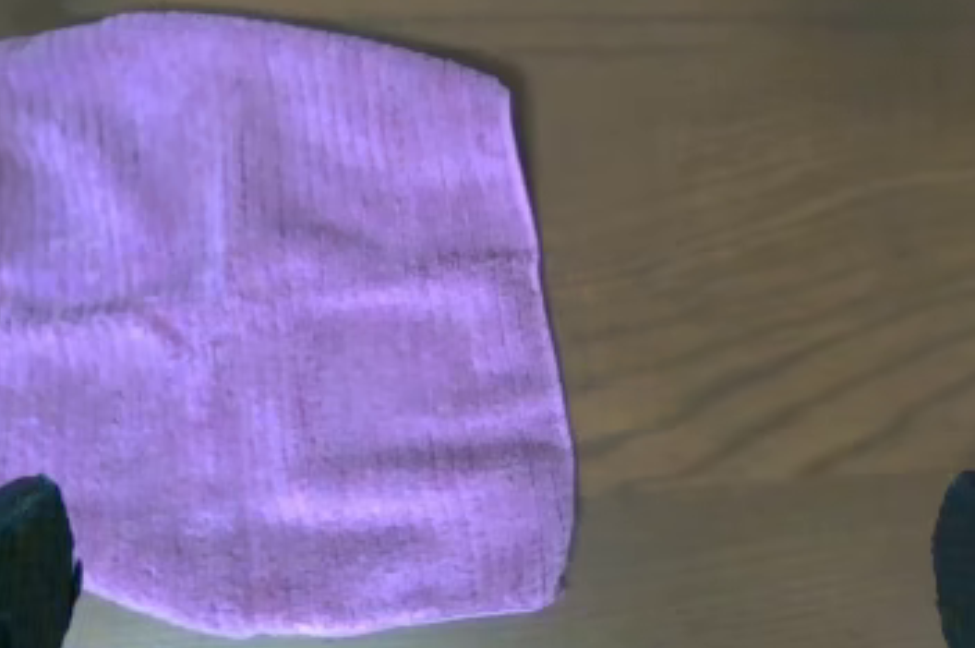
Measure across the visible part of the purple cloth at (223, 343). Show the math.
Actual span ≈ 26.5 cm
Edges: (194, 625), (258, 22)
Apparent span = sqrt((258 - 194)^2 + (625 - 22)^2) = 606 px
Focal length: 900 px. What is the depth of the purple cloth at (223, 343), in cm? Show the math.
Distance from the camera = focal length * actual span / apparent span = 900 * 26.5 / 606 = 39.4 cm
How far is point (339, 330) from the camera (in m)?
0.391
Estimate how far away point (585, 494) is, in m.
0.372
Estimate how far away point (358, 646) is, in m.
0.364
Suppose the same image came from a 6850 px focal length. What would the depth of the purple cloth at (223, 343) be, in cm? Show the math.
Distance from the camera = focal length * actual span / apparent span = 6850 * 26.5 / 606 = 299.5 cm
